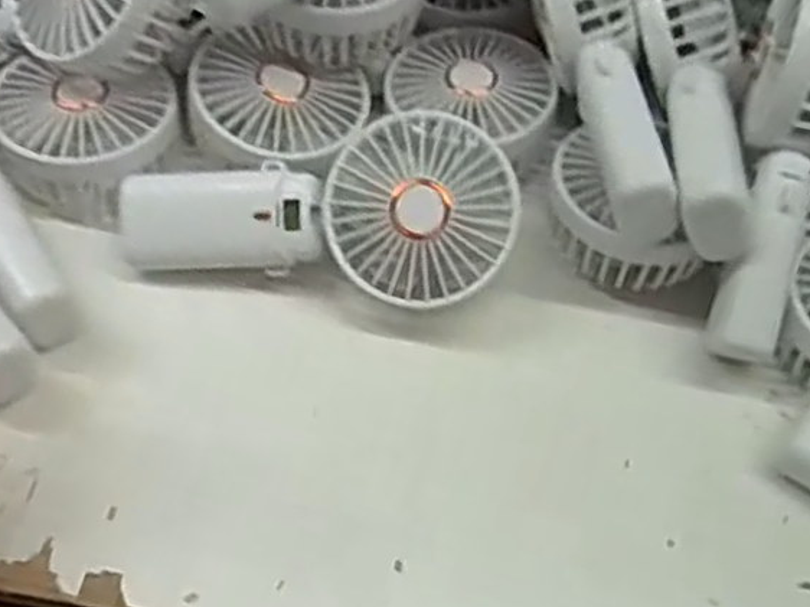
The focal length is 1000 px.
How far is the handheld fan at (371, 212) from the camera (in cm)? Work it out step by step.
Opposite edges: (129, 177), (519, 232)
True size ≈ 18.0 cm
Size in pixels = √((519 - 129)² + (232 - 177)²) = 394 px
Depth = focal length · true size / size in pixels = 1000 · 18.0 / 394 = 45.7 cm
